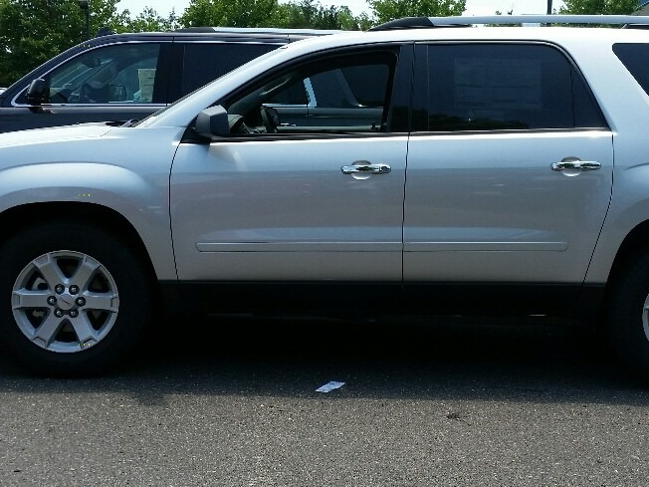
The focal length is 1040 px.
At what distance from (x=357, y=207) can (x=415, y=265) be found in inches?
17.2

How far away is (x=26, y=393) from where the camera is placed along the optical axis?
548 centimetres

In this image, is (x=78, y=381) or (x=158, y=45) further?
(x=158, y=45)

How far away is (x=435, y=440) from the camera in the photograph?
4.72 m

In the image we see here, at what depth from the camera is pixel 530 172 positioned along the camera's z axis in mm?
5446

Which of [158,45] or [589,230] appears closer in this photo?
[589,230]

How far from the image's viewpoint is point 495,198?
5.47 metres

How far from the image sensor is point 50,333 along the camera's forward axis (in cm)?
574

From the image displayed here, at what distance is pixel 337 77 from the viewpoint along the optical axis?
5.86 meters

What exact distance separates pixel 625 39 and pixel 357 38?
4.90 feet

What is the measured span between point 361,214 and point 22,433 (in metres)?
2.00

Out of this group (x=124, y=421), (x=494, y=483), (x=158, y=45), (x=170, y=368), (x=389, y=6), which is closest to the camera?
(x=494, y=483)

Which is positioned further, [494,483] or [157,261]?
[157,261]

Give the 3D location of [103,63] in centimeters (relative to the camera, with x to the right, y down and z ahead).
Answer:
(-188, -153, 899)

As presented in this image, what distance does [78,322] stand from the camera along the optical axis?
5.75 metres

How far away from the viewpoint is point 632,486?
4.13 m

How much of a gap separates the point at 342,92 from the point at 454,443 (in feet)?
7.02

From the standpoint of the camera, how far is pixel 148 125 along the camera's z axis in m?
5.85

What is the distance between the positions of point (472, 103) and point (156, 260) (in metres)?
1.91

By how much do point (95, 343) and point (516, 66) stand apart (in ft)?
8.99

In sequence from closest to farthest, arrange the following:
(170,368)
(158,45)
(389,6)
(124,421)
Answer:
(124,421)
(170,368)
(158,45)
(389,6)

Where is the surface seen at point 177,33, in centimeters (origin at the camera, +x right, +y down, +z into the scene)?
(-126, -181, 905)

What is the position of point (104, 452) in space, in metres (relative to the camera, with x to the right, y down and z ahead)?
(-0.94, 0.89, 4.55)
